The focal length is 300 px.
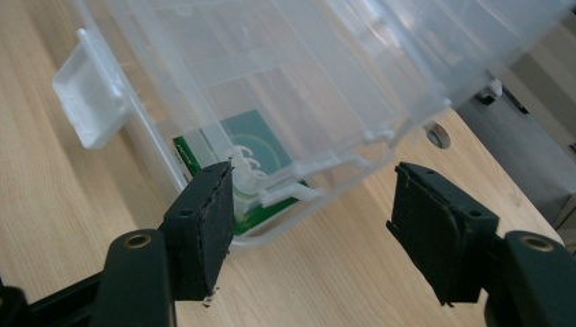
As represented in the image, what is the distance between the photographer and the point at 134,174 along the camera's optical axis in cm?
27.0

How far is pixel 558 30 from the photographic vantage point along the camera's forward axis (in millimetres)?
993

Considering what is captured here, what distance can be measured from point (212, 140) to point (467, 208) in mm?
172

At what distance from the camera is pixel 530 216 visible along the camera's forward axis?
0.445m

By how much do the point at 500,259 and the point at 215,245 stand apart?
0.223ft

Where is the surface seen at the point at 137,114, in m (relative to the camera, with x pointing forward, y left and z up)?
(0.194, 0.098, 0.032)

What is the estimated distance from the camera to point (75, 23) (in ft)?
1.054

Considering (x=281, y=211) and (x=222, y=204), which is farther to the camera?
(x=281, y=211)

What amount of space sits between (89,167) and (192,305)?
14.8 centimetres

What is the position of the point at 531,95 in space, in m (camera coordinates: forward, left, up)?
(1.120, -0.926, 0.260)

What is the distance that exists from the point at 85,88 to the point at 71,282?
5.65 inches

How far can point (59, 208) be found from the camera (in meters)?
0.234

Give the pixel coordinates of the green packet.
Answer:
[255,145]

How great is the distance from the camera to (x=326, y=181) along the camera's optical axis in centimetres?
33.9

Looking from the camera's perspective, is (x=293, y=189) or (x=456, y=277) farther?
(x=293, y=189)

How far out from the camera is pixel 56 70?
287mm

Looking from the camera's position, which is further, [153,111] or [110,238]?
[153,111]

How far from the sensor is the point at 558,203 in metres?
1.478
